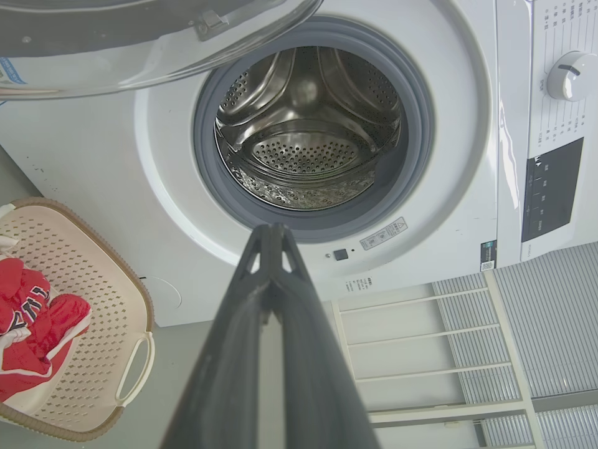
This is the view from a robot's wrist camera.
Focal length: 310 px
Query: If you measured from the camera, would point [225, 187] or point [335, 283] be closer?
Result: point [225, 187]
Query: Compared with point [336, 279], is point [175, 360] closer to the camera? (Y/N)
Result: N.
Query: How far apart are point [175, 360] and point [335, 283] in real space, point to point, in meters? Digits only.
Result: 0.479
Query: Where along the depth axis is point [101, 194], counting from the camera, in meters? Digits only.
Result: 0.478
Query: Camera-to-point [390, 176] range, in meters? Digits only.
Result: 0.485
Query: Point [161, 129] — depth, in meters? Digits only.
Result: 0.428
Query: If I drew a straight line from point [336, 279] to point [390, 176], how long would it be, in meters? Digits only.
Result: 0.208
